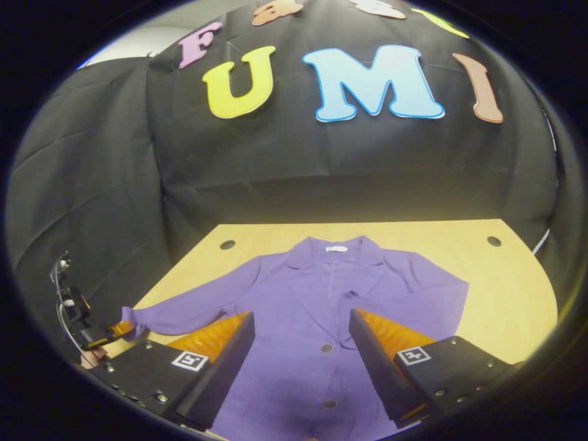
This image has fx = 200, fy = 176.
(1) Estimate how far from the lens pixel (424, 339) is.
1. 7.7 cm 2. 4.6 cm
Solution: 1.
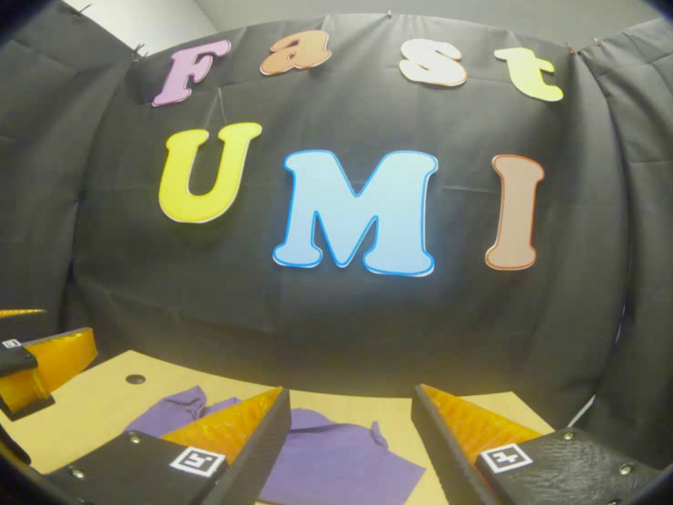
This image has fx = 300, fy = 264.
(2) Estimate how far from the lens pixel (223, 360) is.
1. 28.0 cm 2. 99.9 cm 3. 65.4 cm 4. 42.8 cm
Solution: 3.
